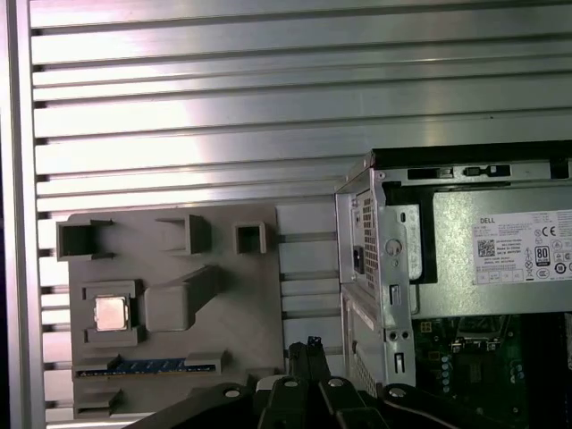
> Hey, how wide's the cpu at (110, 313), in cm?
about 3.3 cm
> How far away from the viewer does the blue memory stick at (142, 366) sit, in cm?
about 34.7 cm
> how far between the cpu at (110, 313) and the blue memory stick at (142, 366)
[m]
about 0.062 m
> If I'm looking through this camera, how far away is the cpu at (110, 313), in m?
about 0.351 m
